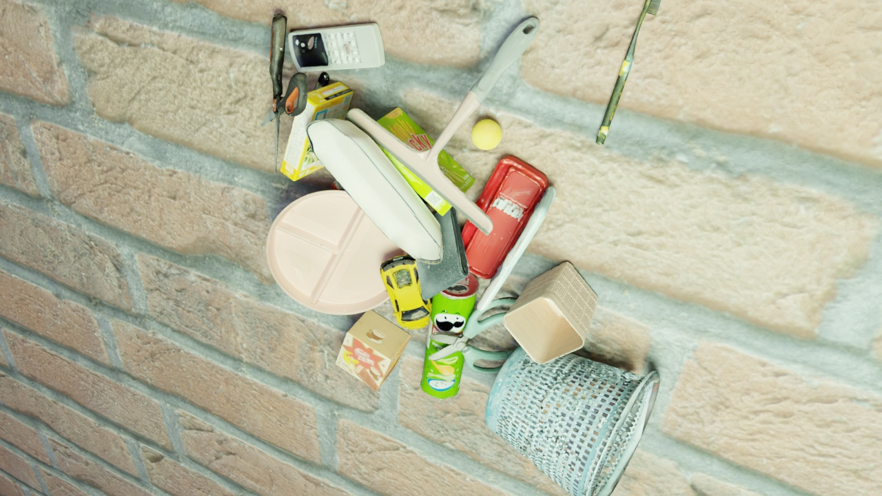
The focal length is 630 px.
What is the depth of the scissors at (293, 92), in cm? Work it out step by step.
Edge pixels: (281, 13), (276, 170)
Physical size across the view: about 22.7 cm
Apparent size = sqrt((281 - 276)^2 + (170 - 13)^2) = 157 px
Distance = focal length * physical size / apparent size = 630 * 22.7 / 157 = 91.1 cm
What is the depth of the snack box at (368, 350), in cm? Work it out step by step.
Edge pixels: (388, 320), (352, 375)
Physical size across the view: about 11.9 cm
Apparent size = sqrt((388 - 352)^2 + (375 - 320)^2) = 66 px
Distance = focal length * physical size / apparent size = 630 * 11.9 / 66 = 113.6 cm
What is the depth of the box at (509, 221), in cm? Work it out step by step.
Edge pixels: (529, 164), (469, 271)
Physical size across the view: about 17.1 cm
Apparent size = sqrt((529 - 469)^2 + (271 - 164)^2) = 123 px
Distance = focal length * physical size / apparent size = 630 * 17.1 / 123 = 87.6 cm
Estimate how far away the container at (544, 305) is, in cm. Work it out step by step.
Edge pixels: (518, 343), (590, 286)
Physical size across the view: about 13.0 cm
Apparent size = sqrt((590 - 518)^2 + (343 - 286)^2) = 92 px
Distance = focal length * physical size / apparent size = 630 * 13.0 / 92 = 89.0 cm
